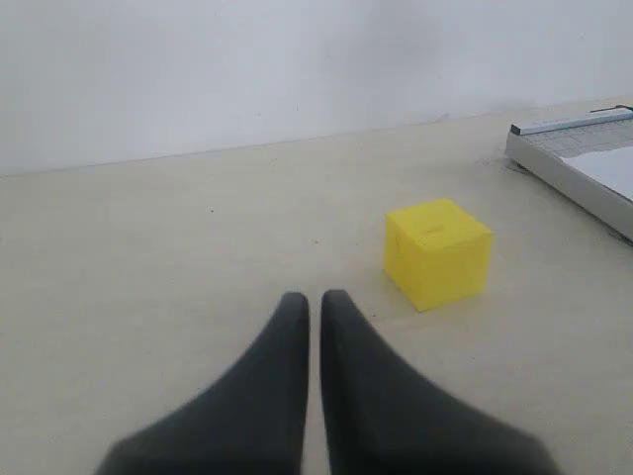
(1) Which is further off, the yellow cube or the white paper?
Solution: white paper
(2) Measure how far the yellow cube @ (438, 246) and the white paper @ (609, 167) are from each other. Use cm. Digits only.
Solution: 26.7
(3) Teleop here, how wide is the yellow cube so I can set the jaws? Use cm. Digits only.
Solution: 9.2
